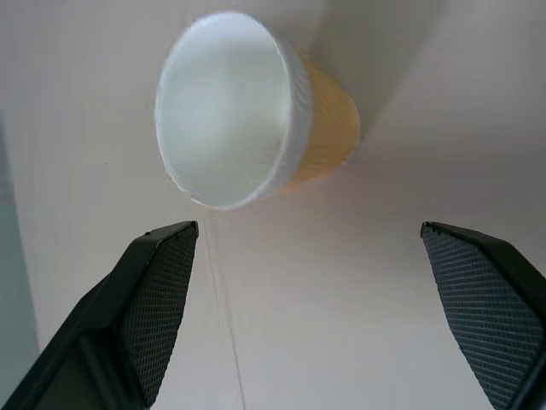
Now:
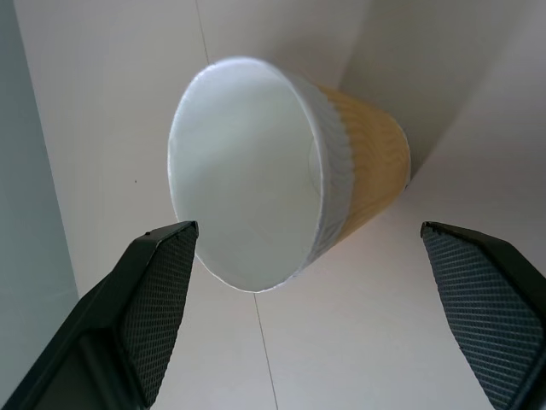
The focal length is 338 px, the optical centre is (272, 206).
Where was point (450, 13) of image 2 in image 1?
[393, 17]
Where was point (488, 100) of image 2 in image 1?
[421, 87]
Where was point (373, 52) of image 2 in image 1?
[331, 46]
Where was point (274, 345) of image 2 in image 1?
[234, 320]
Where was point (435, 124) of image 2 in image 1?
[380, 106]
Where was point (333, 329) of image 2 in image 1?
[291, 296]
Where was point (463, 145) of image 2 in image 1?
[402, 124]
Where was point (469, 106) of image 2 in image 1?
[407, 92]
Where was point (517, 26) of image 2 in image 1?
[441, 30]
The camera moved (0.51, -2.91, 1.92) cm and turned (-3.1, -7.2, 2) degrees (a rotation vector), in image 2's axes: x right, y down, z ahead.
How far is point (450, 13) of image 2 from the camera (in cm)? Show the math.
Match in image 1: (393, 17)
Lens distortion: small
Corrected for the turn = (393, 17) rotated by (3.1, 7.2, -2) degrees = (441, -25)
Shift in y = -25 − 13 = -38 px
Pixels from centre = -25 − 206 = -231 px
Depth = (focal length × move down − pixels from centre × move ahead) ÷ shift = (338 × (-2.91) − (-231) × 1.92) ÷ (-38) = (-983.58 − (-443.52)) ÷ (-38) = -540.06 ÷ (-38) = 14.2 cm
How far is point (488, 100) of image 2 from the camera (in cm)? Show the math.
Match in image 1: (421, 87)
Lens distortion: small
Corrected for the turn = (421, 87) rotated by (3.1, 7.2, -2) degrees = (474, 51)
Shift in y = 51 − 100 = -49 px
Pixels from centre = 51 − 206 = -155 px
Depth = (focal length × move down − pixels from centre × move ahead) ÷ shift = (338 × (-2.91) − (-155) × 1.92) ÷ (-49) = (-983.58 − (-297.6)) ÷ (-49) = -685.98 ÷ (-49) = 14.0 cm
